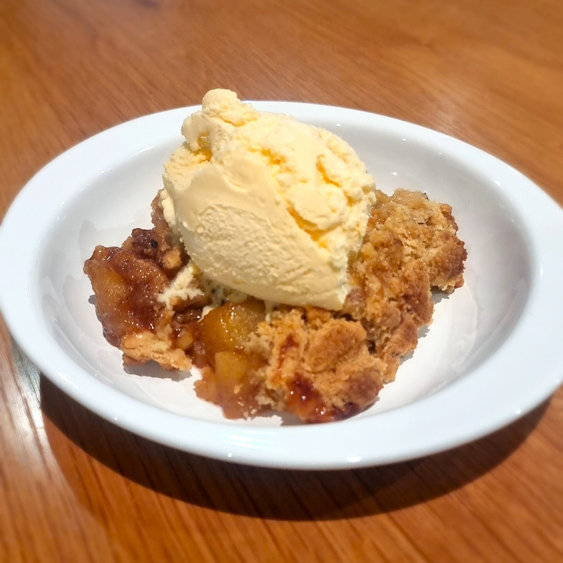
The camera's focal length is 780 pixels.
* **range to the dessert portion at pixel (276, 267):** 24.3 cm
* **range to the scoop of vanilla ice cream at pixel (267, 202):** 24.0 cm
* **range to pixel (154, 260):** 26.4 cm
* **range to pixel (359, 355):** 24.2 cm
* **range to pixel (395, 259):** 25.8 cm
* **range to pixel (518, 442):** 23.2 cm
